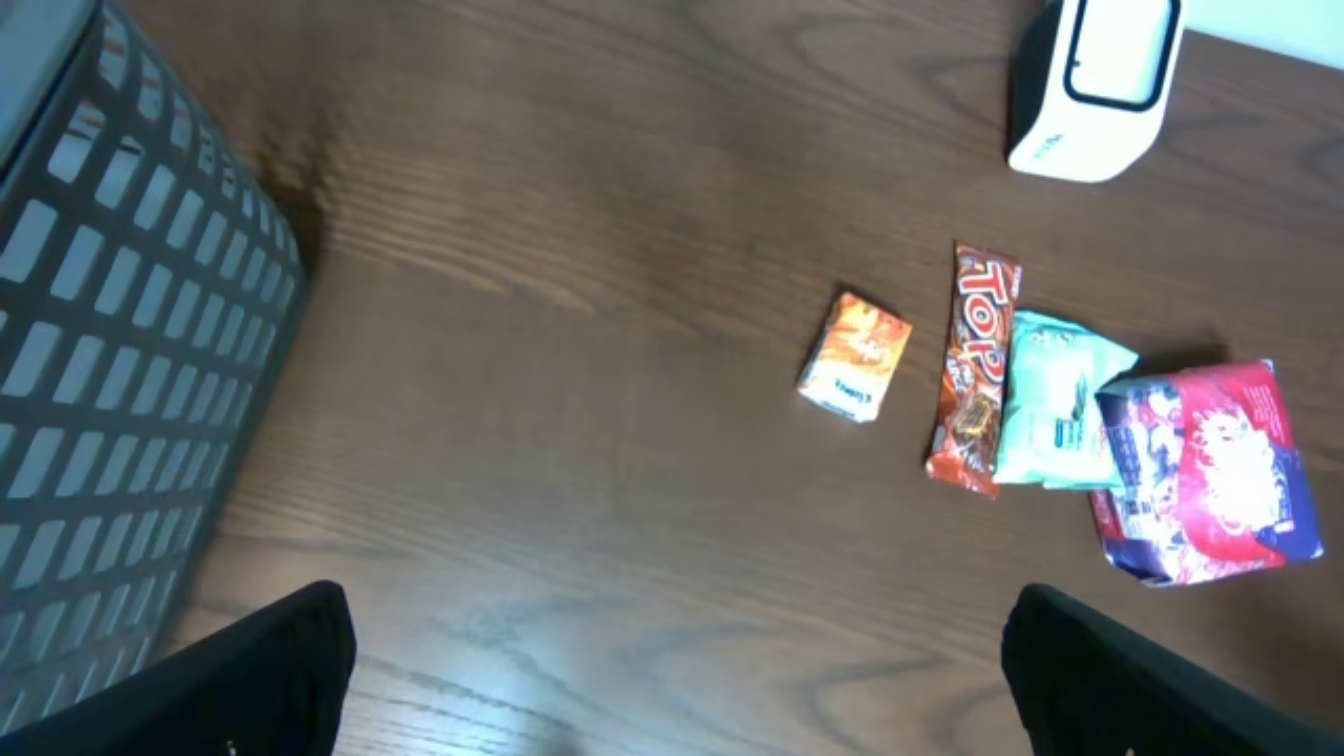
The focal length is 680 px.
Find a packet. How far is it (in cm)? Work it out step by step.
Position in the image: (1065, 360)
Edge pixels: (1056, 487), (1077, 327)
Size in the image = √((1077 − 1056)² + (487 − 327)²) = 161 px
Real size ≈ 11.1 cm
Distance = focal length × real size / size in the image = 680 × 11.1 / 161 = 46.9 cm
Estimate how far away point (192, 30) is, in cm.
47.9
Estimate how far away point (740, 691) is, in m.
0.444
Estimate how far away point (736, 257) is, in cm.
49.1
